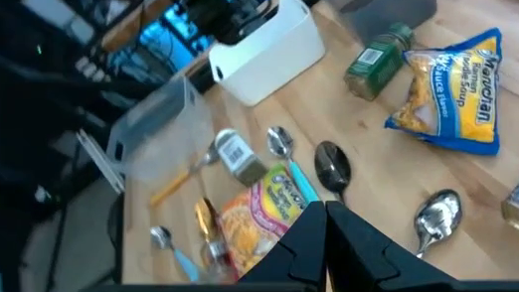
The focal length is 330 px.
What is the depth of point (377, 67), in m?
0.430
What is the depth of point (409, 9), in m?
0.468
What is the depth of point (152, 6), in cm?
145.4
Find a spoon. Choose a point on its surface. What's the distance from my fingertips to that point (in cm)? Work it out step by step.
Where the fingertips would meet: pixel (330, 218), depth ≈ 10.9 cm
Spoon: pixel (438, 215), depth ≈ 31.6 cm
Forward = object depth − fingertip depth = 31.6 − 10.9 = 20.7 cm
Right of the fingertips ≈ 12.6 cm
Down from the fingertips ≈ 3.2 cm
Total distance = √(forward² + right² + down²) = √(20.7² + 12.6² + 3.2²) = 24.4 cm
